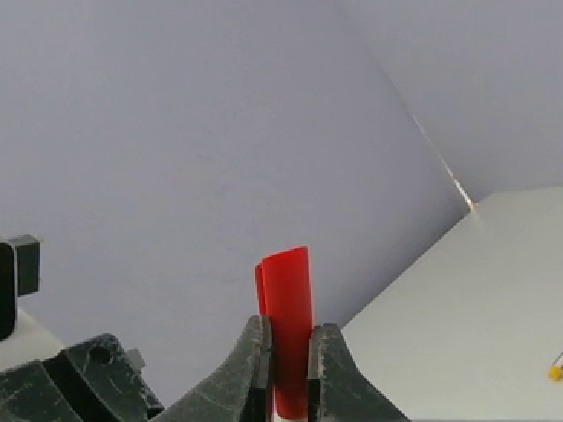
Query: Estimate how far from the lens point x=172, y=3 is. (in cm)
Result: 82.4cm
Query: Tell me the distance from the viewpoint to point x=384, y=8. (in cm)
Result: 84.5cm
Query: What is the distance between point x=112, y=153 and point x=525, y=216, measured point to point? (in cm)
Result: 53.8cm
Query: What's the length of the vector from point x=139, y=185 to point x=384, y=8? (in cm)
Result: 41.1cm
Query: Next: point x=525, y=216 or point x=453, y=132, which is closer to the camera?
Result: point x=525, y=216
